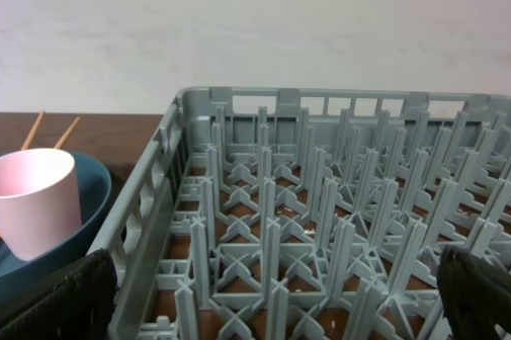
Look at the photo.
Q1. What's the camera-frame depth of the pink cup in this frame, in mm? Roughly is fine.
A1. Approx. 258 mm

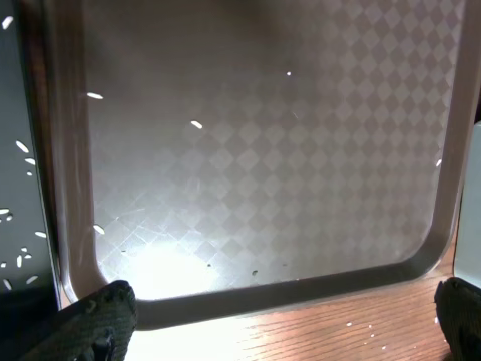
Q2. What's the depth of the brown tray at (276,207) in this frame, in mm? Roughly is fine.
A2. Approx. 231 mm

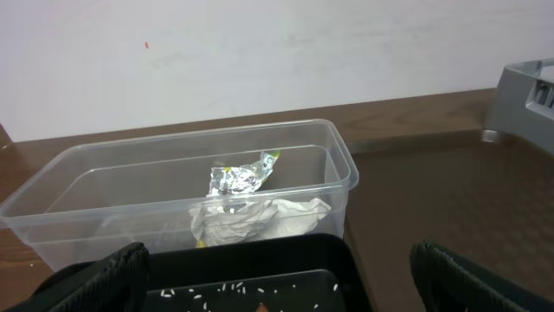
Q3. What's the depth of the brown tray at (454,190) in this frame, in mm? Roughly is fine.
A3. Approx. 354 mm

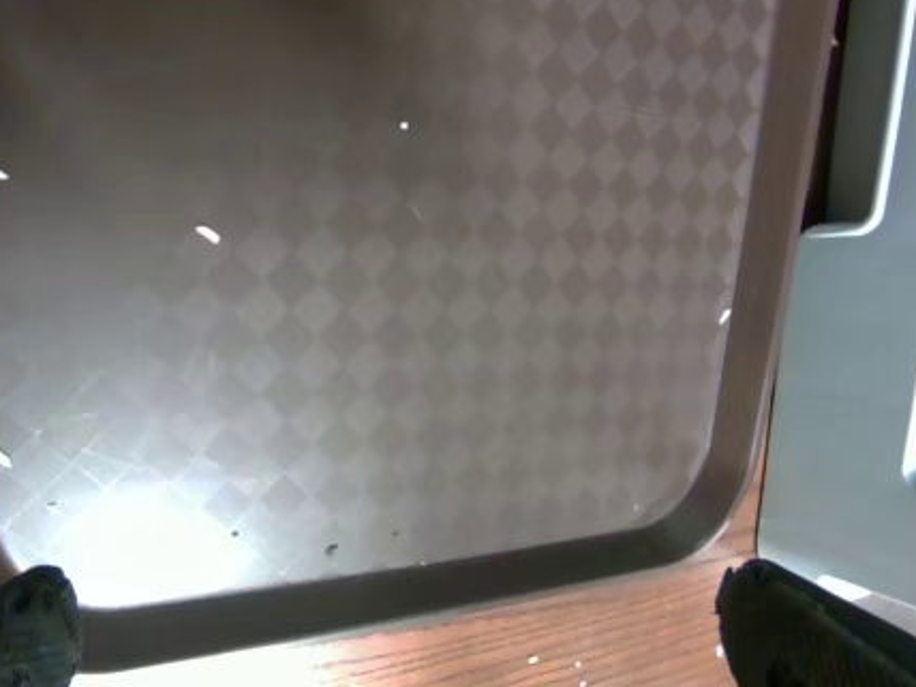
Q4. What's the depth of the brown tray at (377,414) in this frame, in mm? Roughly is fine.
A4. Approx. 231 mm

